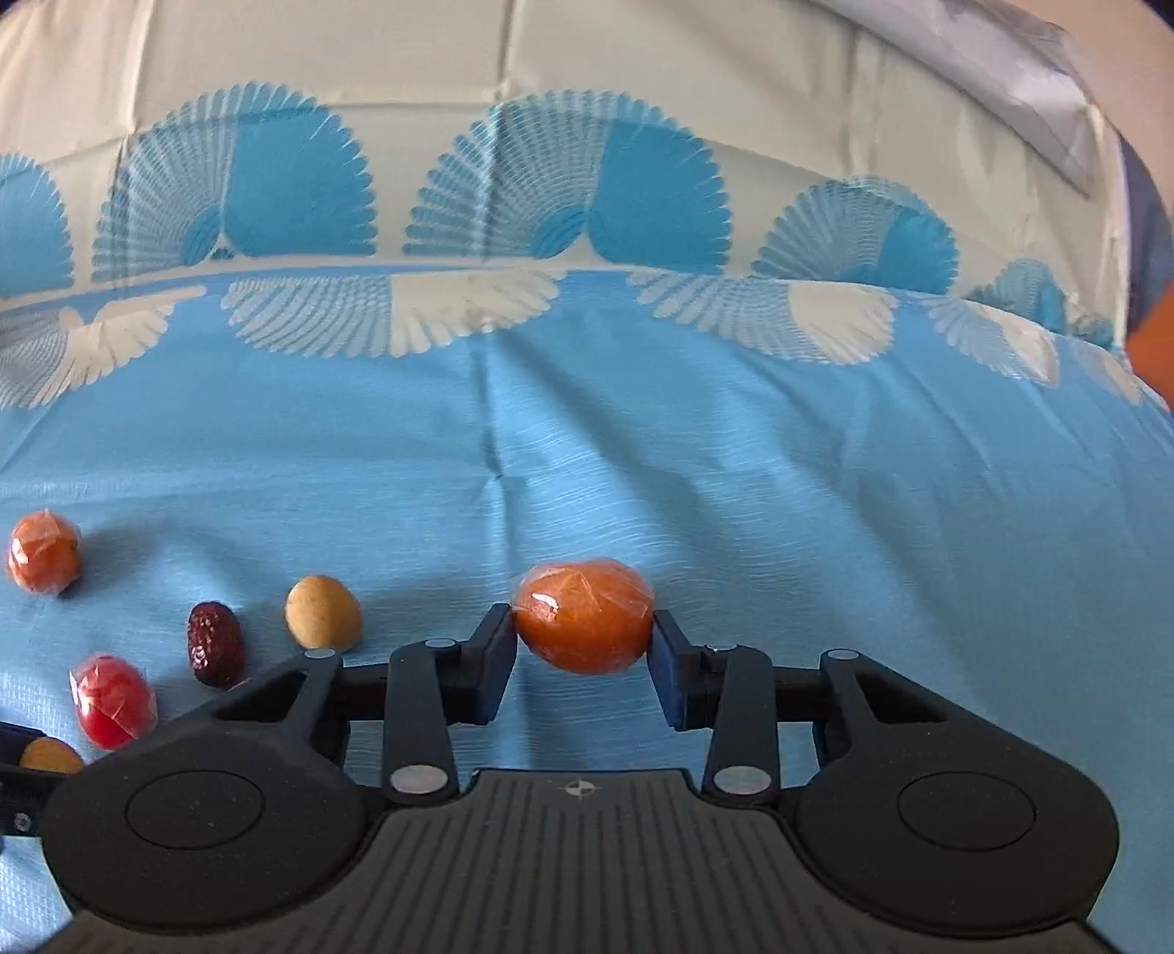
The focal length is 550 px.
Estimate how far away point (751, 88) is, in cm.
35.2
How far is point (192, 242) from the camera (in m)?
0.32
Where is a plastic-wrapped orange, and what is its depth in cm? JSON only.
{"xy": [585, 617], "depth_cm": 11.9}
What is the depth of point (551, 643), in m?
0.12
